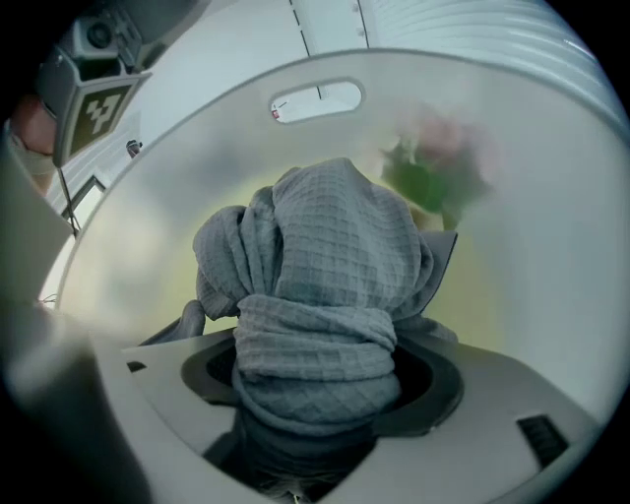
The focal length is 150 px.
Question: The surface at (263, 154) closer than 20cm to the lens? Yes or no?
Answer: No

